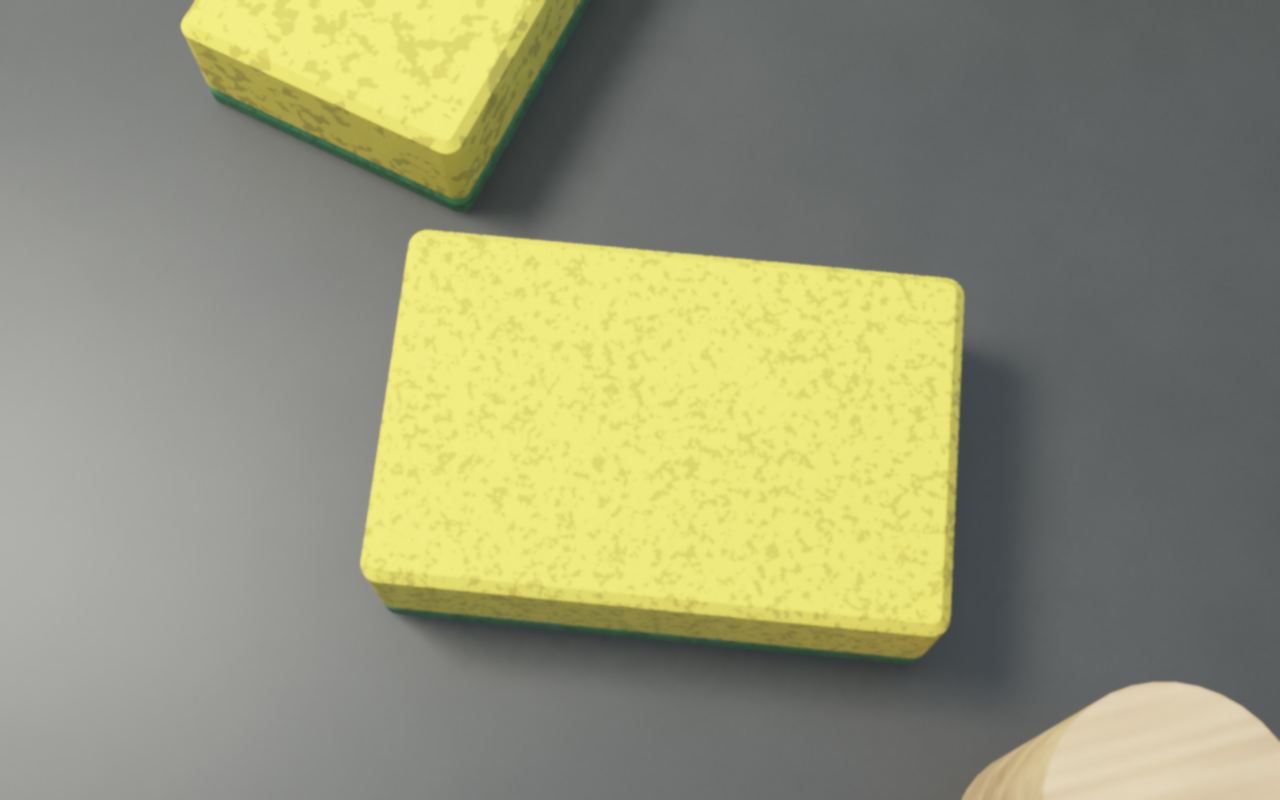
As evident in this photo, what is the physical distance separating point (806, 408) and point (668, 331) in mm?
31

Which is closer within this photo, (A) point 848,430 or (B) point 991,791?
(B) point 991,791

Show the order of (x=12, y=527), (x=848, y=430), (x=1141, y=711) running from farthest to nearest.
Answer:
(x=12, y=527), (x=848, y=430), (x=1141, y=711)

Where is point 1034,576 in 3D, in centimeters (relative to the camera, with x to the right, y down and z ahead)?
(8.2, 3.7, 36.2)

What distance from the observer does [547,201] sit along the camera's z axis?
1.274ft

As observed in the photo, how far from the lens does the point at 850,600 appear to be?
32.6 centimetres

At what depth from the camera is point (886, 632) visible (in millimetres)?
327

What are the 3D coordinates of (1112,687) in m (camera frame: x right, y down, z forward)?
(0.096, 0.058, 0.355)

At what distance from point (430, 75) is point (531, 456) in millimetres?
86

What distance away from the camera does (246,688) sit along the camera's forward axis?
1.162ft

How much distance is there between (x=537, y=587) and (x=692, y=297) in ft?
0.214

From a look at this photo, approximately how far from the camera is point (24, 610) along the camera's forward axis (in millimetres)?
359

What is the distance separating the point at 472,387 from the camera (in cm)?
33.9

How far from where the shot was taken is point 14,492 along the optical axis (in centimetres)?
36.7

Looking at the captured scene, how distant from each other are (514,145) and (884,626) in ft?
0.461

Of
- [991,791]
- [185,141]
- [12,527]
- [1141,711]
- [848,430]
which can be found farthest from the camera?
[185,141]

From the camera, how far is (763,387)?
33.9 cm

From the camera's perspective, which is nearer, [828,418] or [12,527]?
[828,418]

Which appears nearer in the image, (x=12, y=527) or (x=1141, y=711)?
(x=1141, y=711)

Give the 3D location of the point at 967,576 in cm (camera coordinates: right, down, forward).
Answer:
(6.8, 3.7, 36.2)

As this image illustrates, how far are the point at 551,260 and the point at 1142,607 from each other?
14.1 cm

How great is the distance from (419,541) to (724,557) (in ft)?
0.189

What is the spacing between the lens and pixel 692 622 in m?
0.336
